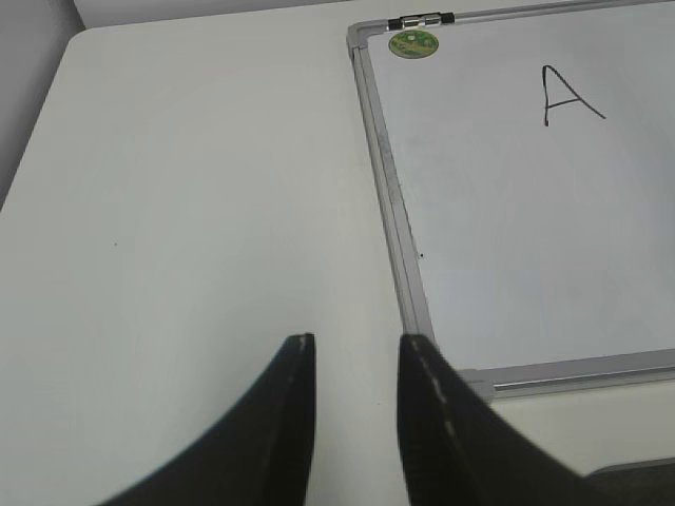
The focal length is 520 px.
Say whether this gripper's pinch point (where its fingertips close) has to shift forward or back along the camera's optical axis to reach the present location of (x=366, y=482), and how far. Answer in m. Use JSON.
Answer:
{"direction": "forward", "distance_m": 0.182}

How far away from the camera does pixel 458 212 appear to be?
414 millimetres

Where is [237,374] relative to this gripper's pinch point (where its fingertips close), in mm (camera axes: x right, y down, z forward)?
(-70, 57, 220)

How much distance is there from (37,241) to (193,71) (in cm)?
23.8

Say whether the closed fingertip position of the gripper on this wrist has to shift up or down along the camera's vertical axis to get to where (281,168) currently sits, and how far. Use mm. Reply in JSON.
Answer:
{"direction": "up", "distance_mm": 95}

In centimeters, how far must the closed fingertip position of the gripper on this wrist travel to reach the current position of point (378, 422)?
21.9

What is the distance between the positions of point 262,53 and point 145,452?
1.361 feet

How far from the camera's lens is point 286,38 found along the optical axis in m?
0.58

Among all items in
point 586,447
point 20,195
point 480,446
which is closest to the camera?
point 480,446

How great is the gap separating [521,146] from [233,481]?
0.44 m

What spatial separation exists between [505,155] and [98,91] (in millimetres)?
398

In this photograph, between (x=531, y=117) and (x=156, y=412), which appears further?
(x=531, y=117)

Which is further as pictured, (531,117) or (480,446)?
(531,117)

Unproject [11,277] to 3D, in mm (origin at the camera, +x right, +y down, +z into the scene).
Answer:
(-243, 29, 386)

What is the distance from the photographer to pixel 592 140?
45.5 cm

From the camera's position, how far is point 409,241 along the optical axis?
0.40m

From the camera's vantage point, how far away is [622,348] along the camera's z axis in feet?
1.14

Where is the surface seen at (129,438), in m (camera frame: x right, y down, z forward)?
(-0.128, 0.121, 0.317)

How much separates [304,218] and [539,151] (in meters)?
0.21

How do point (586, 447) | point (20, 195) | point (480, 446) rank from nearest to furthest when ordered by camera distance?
point (480, 446)
point (586, 447)
point (20, 195)

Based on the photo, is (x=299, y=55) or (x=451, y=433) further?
(x=299, y=55)

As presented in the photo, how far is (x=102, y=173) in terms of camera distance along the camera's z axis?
1.478ft

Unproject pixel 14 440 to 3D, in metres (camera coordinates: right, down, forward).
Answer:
(-0.196, 0.121, 0.314)

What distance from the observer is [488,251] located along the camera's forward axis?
392 millimetres

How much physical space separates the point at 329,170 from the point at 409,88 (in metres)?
0.12

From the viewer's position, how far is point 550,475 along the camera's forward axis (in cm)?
6.7

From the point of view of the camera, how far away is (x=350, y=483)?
0.30 metres
